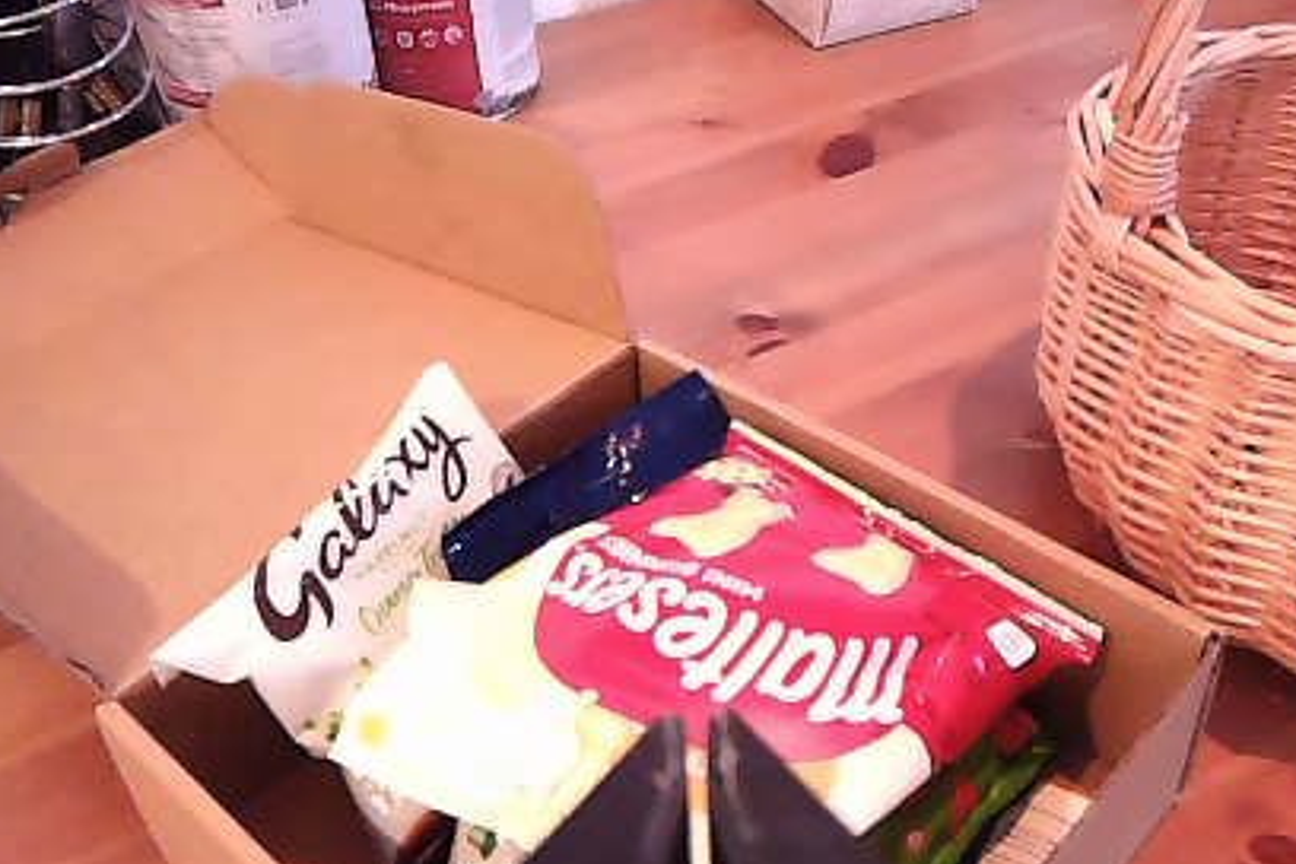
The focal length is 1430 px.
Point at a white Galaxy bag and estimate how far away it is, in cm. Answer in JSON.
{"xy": [357, 573], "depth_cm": 36.5}
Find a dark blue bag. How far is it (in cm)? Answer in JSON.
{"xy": [579, 478], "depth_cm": 41.2}
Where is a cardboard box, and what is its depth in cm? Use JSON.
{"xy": [217, 433], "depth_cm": 44.6}
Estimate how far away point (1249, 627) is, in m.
0.40
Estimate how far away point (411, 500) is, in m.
0.38
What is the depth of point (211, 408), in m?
0.46
